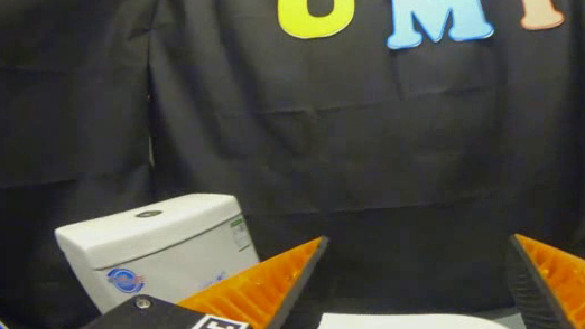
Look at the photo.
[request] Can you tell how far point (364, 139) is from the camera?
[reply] 1.106 metres
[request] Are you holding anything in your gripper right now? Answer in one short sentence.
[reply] No, your gripper is open and holding nothing.
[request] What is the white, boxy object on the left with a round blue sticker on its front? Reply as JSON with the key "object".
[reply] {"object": "toilet tank"}
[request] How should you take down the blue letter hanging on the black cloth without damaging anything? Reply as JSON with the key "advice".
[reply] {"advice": "Grip the letter lightly by its edges and ease it away slowly, so that it doesn't bend and the cloth isn't pulled down."}
